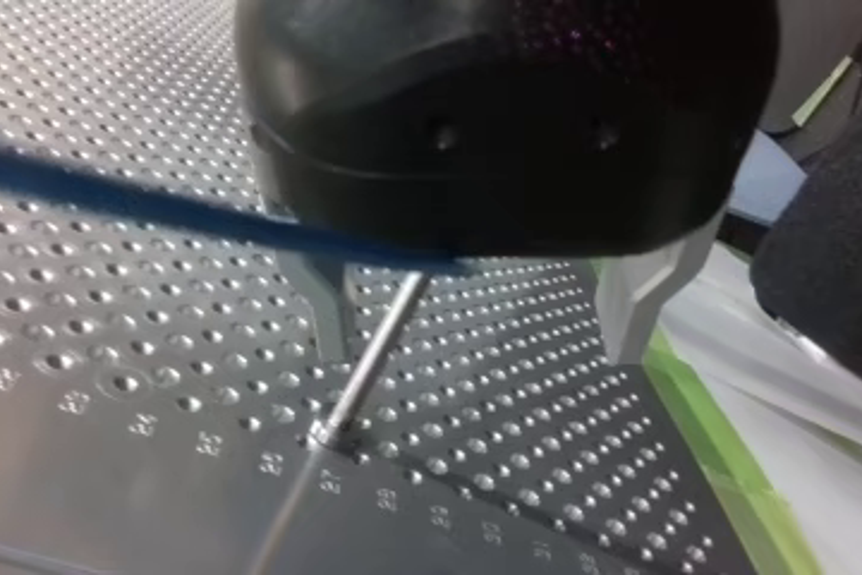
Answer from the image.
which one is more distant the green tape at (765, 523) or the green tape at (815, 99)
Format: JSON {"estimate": "green tape at (815, 99)"}
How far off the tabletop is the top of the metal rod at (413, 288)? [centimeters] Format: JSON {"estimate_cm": 5.8}
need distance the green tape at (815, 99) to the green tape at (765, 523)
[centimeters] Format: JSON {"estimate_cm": 110.5}
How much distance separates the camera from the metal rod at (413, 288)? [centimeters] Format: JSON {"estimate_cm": 22.6}
